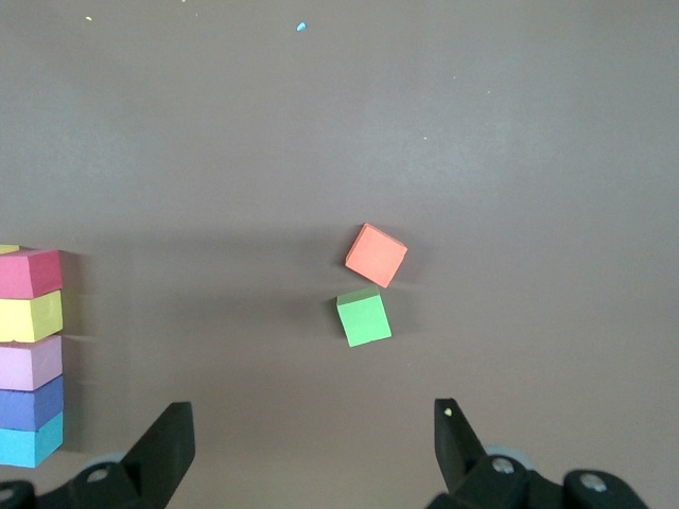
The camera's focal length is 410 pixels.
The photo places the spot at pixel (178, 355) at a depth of 63 centimeters.
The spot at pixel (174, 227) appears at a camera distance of 59 centimeters.
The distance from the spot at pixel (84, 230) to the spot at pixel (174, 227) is 14 centimeters.
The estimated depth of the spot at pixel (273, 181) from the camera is 58 centimeters.
